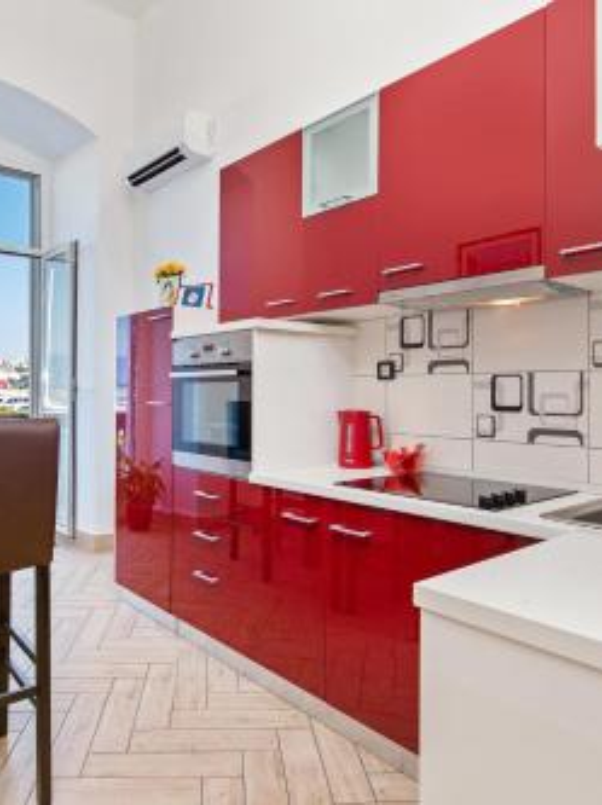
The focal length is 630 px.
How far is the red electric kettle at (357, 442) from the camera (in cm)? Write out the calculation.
Opposite edges: (359, 409), (359, 469)
Actual span ~ 24.3 cm
Apparent span = 469 - 409 = 60 px
Distance from the camera = focal length * actual span / apparent span = 630 * 24.3 / 60 = 255.2 cm
